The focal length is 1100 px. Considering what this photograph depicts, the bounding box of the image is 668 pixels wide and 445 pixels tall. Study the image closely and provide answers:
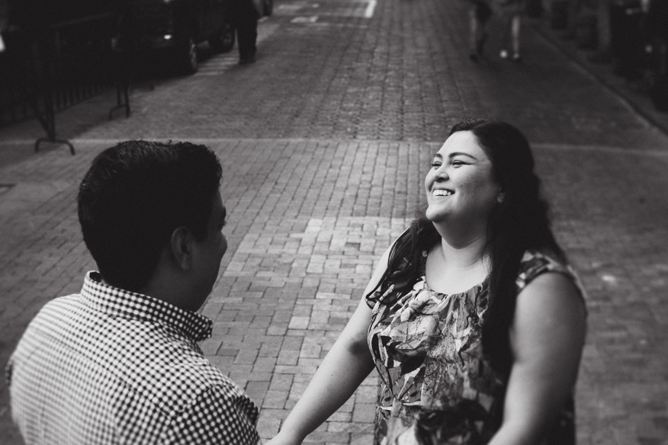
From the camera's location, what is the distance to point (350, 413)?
5.65 meters

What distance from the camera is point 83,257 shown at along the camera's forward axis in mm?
8339

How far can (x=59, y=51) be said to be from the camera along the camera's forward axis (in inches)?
532

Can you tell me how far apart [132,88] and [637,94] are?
9914 millimetres

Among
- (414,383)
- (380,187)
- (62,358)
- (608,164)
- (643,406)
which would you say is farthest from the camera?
(608,164)

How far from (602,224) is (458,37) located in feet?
43.3

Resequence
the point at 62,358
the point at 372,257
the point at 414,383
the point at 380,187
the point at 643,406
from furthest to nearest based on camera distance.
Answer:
the point at 380,187 > the point at 372,257 > the point at 643,406 > the point at 414,383 > the point at 62,358

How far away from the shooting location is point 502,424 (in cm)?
251

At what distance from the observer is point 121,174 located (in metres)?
2.06

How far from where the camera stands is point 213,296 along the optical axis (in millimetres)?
7348

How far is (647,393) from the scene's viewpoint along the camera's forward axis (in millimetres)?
5805

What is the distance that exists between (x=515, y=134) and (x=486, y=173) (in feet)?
0.53

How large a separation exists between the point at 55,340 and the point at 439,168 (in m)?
1.01

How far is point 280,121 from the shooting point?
9.80 meters

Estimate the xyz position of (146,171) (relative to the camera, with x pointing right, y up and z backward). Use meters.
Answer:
(-0.35, 0.10, -2.06)

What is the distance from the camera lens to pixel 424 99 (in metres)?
10.8

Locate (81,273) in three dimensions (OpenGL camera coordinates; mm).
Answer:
(-1780, -356, -7958)

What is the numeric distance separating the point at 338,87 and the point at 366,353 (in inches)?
344

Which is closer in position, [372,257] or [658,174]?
[372,257]

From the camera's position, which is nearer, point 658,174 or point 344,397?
point 344,397

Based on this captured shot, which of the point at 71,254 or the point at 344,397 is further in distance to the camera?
the point at 71,254

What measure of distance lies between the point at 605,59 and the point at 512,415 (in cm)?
1947

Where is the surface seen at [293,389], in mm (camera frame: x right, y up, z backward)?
(-206, -874, -5829)
